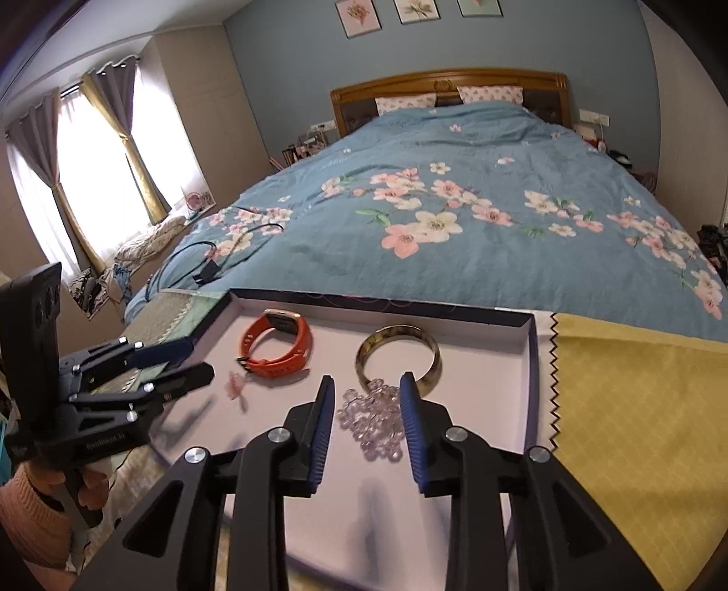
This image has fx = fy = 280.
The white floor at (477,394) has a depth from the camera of 170 millimetres.
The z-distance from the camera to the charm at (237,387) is 216 millimetres.
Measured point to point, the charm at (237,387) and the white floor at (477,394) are 190 millimetres apart.
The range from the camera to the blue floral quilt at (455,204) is 515 millimetres.
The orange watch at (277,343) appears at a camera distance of 249 millimetres.
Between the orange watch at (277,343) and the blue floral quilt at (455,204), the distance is 449 millimetres.
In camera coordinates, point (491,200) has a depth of 564 millimetres.
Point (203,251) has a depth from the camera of 743 millimetres.
